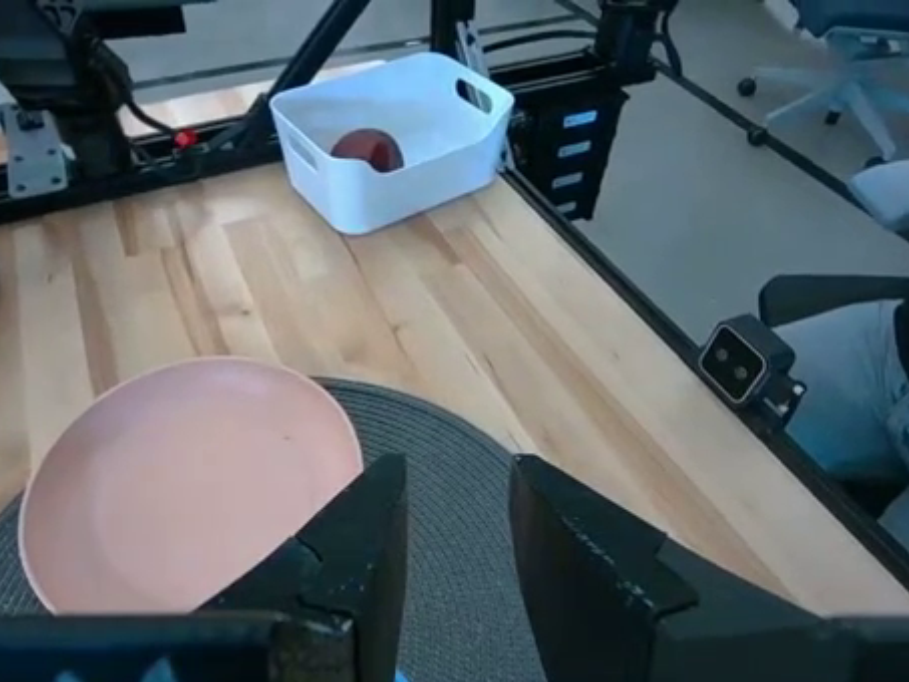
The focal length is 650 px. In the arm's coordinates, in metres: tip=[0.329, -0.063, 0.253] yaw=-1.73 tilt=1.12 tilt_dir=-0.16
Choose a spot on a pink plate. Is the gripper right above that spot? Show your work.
Pink plate: pixel (205, 458)
Spot straight below the gripper: below the picture
Offset right in the picture: about -0.139 m
Offset up in the picture: about 0.188 m
Picture right, in the arm's axes = (cos(yaw), sin(yaw)) = (cos(-1.73), sin(-1.73)) = (-0.159, -0.987)
Picture up, in the arm's axes = (-sin(yaw), cos(yaw)) = (0.987, -0.159)
Move = offset right * picture right + offset up * picture up = -0.139 * (-0.159, -0.987) + 0.188 * (0.987, -0.159) = (0.208, 0.107) m
Target = tip + move = (0.329, -0.063) + (0.208, 0.107) = (0.537, 0.044) m
Length of the move = sqrt(0.208^2 + 0.107^2) = 0.234 m
Lined up (within 0.02 m)? 0.234 >= 0.02, so no
